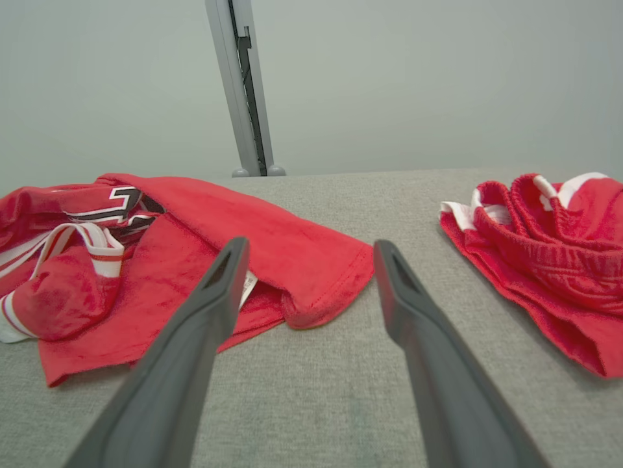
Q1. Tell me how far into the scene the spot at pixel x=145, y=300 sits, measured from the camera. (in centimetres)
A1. 19.1

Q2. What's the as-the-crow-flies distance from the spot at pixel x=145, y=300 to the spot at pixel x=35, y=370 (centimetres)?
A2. 6.9

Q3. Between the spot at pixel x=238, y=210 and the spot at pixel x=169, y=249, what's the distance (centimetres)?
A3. 5.3

